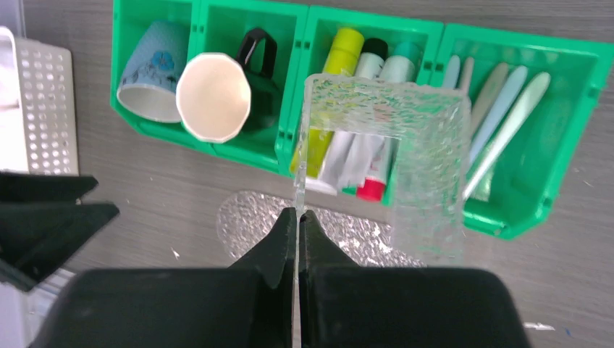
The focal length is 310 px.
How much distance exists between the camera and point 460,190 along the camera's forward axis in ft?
0.481

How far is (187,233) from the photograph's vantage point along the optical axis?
1.614 feet

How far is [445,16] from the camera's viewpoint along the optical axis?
32.2 cm

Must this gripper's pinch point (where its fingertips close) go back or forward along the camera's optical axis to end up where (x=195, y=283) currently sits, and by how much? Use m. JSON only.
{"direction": "back", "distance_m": 0.116}

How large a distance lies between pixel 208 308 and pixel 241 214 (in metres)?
0.429

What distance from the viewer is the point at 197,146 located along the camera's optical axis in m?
0.406

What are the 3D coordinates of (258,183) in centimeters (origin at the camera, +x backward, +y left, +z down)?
(-43.4, 6.2, 0.8)

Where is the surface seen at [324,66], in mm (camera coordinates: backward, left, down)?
(-309, -21, -110)

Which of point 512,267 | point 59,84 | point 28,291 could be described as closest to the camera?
point 28,291

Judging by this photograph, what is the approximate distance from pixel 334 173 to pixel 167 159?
29.3 cm

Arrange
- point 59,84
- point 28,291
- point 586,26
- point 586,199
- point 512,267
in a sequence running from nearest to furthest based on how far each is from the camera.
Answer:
point 28,291 < point 586,26 < point 586,199 < point 512,267 < point 59,84

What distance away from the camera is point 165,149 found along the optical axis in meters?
0.475

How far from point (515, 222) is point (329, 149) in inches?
7.32

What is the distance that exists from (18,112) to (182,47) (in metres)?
0.337

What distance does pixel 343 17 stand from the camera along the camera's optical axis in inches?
11.00

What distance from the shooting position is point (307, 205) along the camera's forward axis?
41.5cm

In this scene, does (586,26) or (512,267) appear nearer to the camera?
(586,26)

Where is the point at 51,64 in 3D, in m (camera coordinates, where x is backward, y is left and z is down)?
(-0.475, 0.386, -0.175)

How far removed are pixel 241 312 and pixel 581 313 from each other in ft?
1.464

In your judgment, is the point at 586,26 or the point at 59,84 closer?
the point at 586,26

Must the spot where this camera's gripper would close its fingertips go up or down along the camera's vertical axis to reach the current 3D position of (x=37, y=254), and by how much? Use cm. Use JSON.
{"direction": "down", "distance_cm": 4.1}

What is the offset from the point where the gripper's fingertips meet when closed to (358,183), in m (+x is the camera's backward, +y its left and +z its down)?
(-0.154, -0.057, -0.012)

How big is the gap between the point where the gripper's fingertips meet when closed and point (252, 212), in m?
0.304

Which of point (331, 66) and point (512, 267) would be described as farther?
point (512, 267)

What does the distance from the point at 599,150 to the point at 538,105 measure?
0.072 m

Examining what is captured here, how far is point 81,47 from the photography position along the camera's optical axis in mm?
494

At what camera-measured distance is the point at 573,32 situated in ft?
0.955
